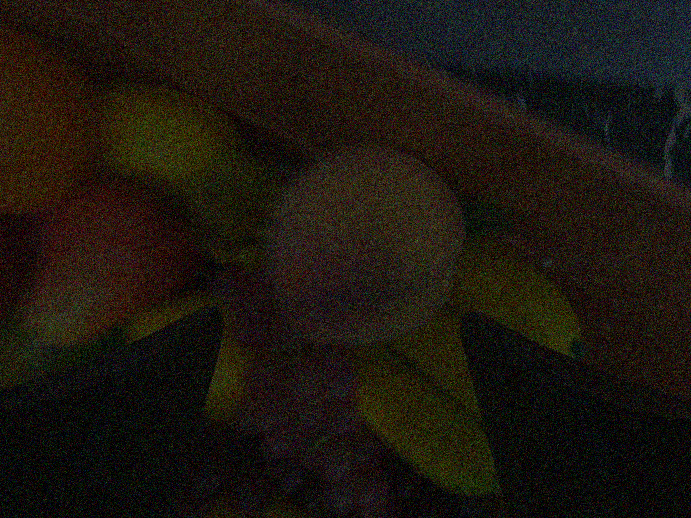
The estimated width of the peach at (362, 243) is 69 millimeters.
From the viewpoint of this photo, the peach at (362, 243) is 141 millimeters away.
